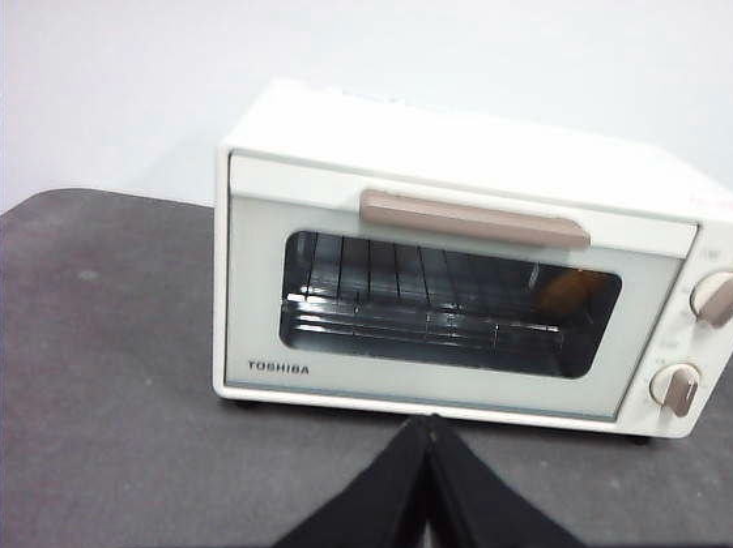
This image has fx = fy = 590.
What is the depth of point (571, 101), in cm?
72.6
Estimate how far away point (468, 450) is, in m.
0.108
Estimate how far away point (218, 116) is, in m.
0.711
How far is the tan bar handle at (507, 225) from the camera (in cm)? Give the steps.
Real size ≈ 13.8 cm
Edge pixels: (361, 204), (589, 238)
Size in the image = sqrt((589 - 361)^2 + (238 - 204)^2) = 231 px
Distance = focal length * real size / size in the image = 590 * 13.8 / 231 = 35.2 cm
